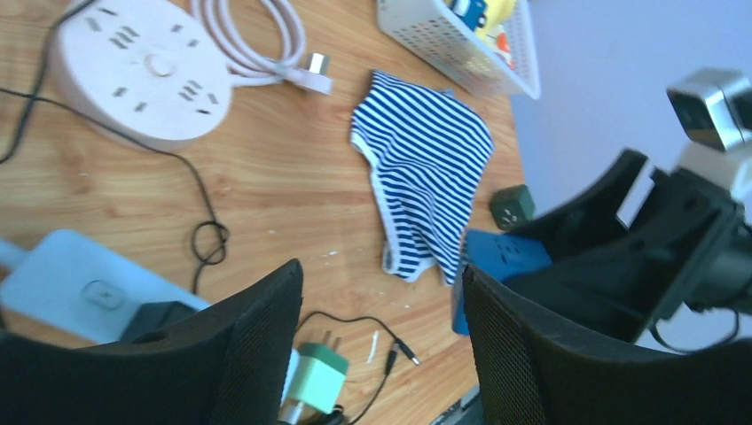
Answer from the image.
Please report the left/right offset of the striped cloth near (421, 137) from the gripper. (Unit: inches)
Right by 1.8 inches
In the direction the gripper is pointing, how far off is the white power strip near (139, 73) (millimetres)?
135 millimetres
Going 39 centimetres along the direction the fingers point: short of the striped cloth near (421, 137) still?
No
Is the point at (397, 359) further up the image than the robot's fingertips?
No
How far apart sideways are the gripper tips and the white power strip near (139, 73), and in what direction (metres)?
Left by 0.153 metres
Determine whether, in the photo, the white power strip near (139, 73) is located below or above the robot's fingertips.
Above
